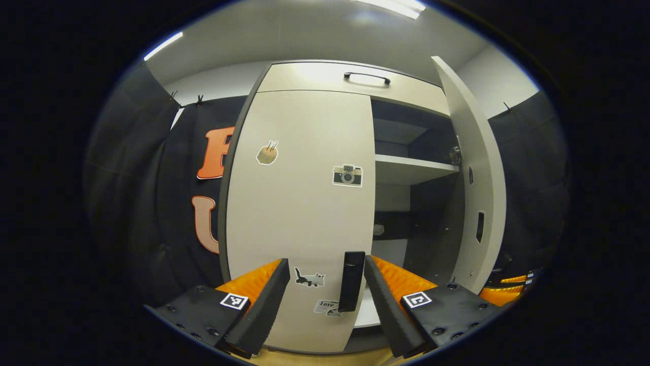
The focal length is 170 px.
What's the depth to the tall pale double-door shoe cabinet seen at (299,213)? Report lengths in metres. Around 0.241 metres.
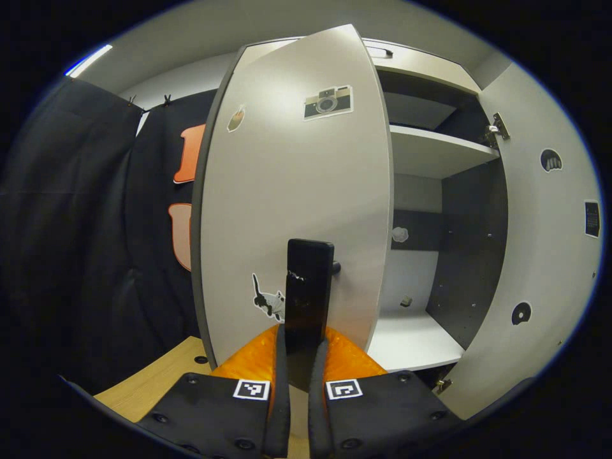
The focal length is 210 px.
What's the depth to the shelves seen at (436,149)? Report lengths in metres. Around 0.281 metres.
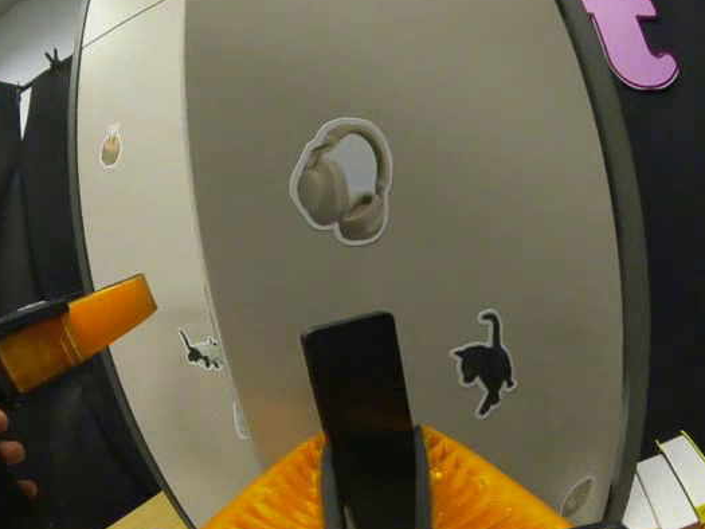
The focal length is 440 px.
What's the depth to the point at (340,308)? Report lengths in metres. Around 0.166 metres.
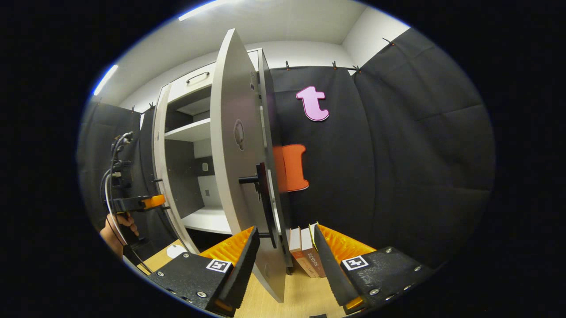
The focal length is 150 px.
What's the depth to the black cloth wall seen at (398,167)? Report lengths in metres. Around 0.626 metres.
